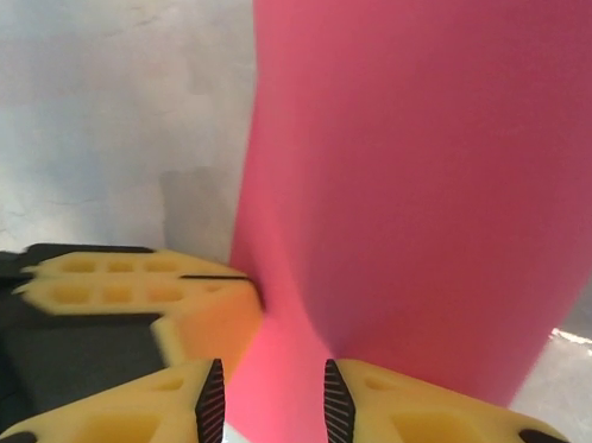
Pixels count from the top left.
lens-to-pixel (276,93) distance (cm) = 12
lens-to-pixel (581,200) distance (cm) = 9
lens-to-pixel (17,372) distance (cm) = 10
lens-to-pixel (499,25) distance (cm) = 9
